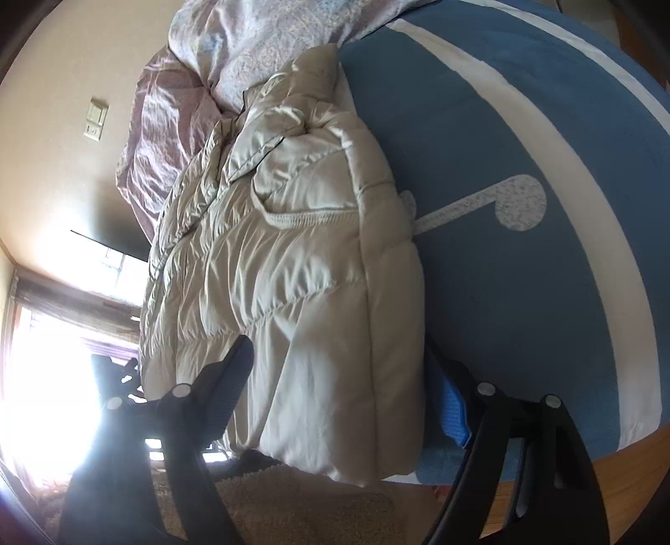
(1) Where along the depth axis is the surface at (177, 122), counting from the camera? [cm] Just the number.
Solution: 42.9
(2) Where along the depth axis is the surface at (532, 290), counting from the camera? [cm] Just the number.
Solution: 8.7
(3) Where along the depth axis is the surface at (127, 291), counting from the camera? [cm] Just the number.
Solution: 278.2
(4) Where along the depth axis is the surface at (363, 461), counting from the camera? [cm] Just the number.
Solution: 8.3
